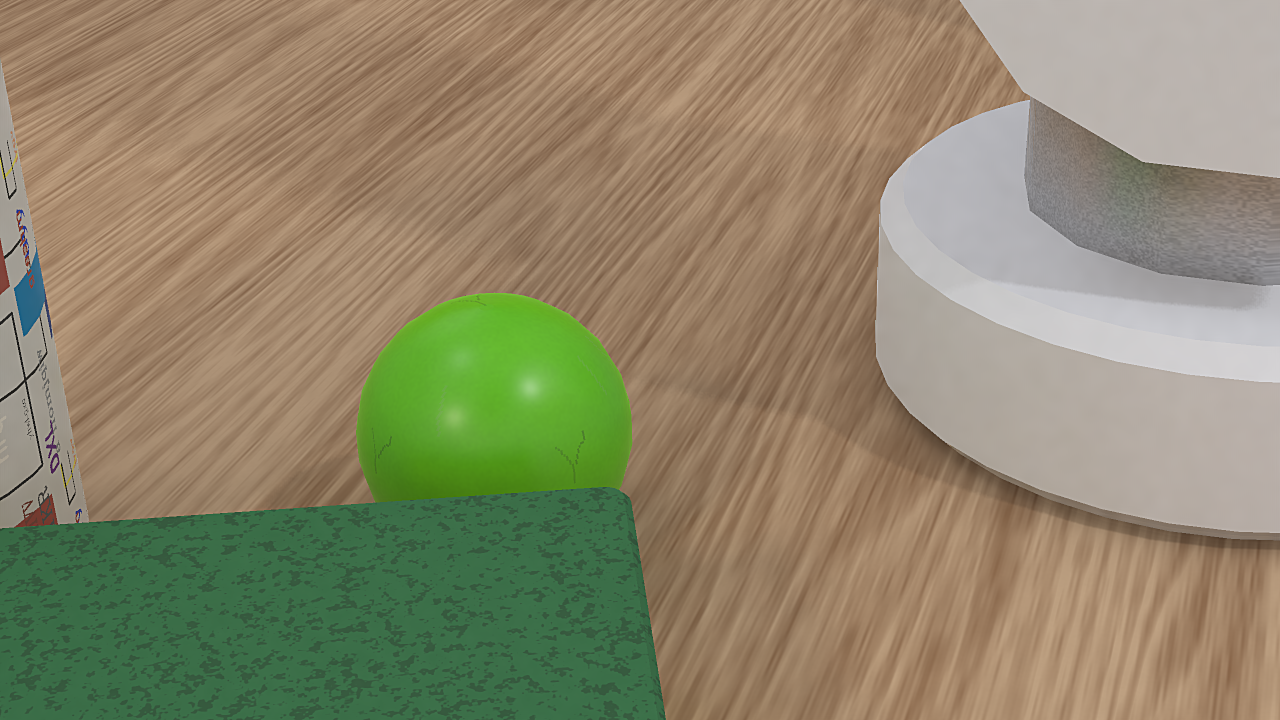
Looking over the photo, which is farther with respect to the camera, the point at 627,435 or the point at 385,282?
the point at 385,282

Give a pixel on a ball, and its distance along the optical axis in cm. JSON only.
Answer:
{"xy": [492, 404], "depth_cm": 27.7}

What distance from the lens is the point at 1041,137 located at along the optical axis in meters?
0.33

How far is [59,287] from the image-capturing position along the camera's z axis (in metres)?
0.40

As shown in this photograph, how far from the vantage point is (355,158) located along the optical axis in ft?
1.50

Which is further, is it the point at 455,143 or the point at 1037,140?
the point at 455,143

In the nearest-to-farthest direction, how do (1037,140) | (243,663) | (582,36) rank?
(243,663)
(1037,140)
(582,36)

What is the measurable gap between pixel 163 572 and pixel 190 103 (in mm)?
274

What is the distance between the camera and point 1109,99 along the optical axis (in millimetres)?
286

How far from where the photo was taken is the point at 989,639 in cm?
28.3

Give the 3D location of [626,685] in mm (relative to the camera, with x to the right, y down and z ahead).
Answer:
(-2, 38, 220)

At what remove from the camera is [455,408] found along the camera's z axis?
0.911ft

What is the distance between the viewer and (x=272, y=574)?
0.795 ft

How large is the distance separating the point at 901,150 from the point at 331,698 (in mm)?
269

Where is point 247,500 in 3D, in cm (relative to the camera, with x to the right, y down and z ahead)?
(-6.7, 2.4, 32.3)

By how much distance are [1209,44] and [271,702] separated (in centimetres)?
16.2

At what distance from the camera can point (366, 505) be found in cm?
25.6

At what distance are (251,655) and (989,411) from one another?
0.14 metres
